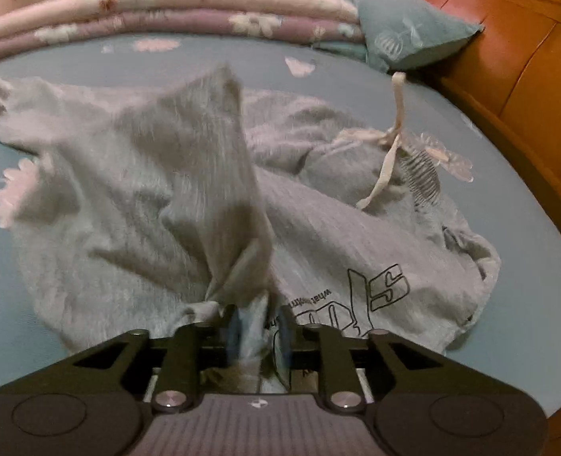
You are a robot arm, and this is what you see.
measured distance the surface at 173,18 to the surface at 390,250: 94.7 cm.
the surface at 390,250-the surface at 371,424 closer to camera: The surface at 371,424.
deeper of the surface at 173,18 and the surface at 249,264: The surface at 173,18.
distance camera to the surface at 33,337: 14.3 cm.
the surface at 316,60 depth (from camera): 70.8 cm.
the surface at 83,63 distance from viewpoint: 50.4 cm.
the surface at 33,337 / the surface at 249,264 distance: 16.6 cm.
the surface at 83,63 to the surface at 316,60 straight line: 59.3 cm.
